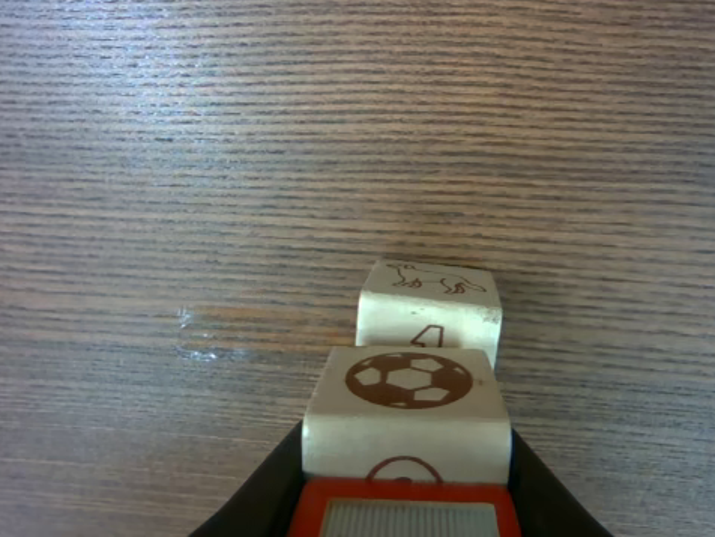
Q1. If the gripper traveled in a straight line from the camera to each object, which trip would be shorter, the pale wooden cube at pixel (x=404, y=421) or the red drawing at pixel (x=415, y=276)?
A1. The pale wooden cube.

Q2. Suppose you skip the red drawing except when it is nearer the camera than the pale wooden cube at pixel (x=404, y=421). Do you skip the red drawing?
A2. Yes.

